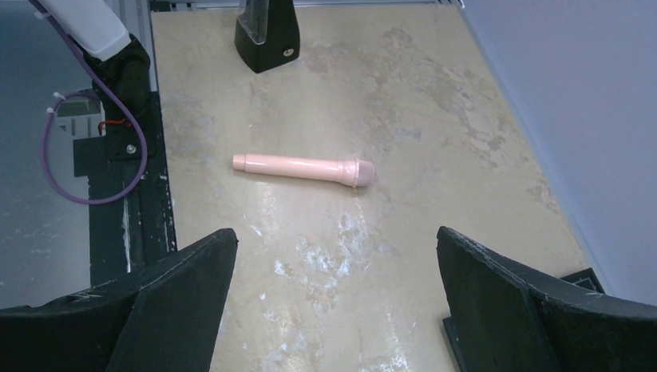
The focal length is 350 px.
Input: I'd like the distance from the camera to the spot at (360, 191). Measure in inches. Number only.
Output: 24.0
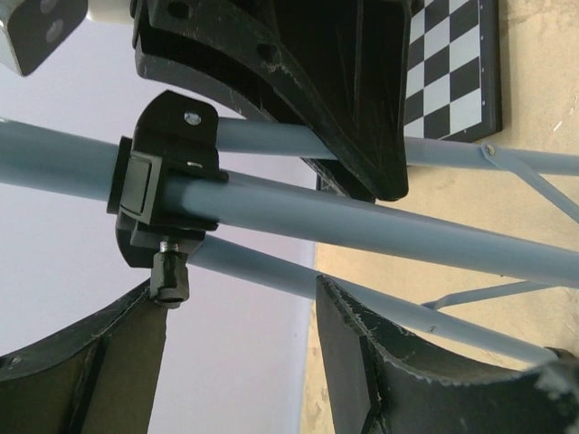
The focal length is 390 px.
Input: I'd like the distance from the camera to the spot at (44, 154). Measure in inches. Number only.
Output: 4.2
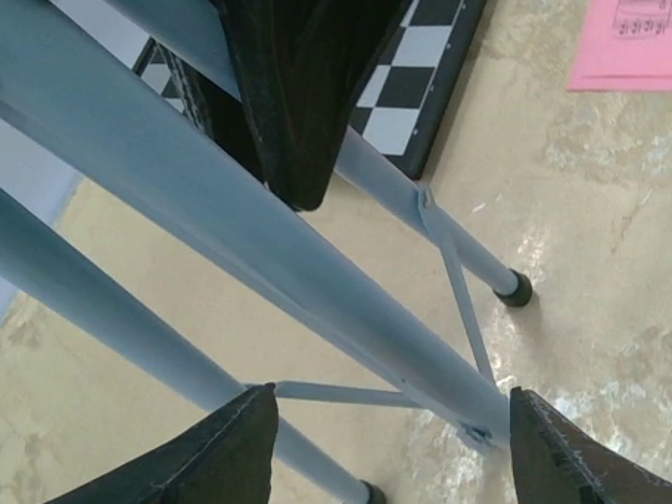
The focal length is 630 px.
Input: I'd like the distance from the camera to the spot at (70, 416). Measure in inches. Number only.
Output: 18.7
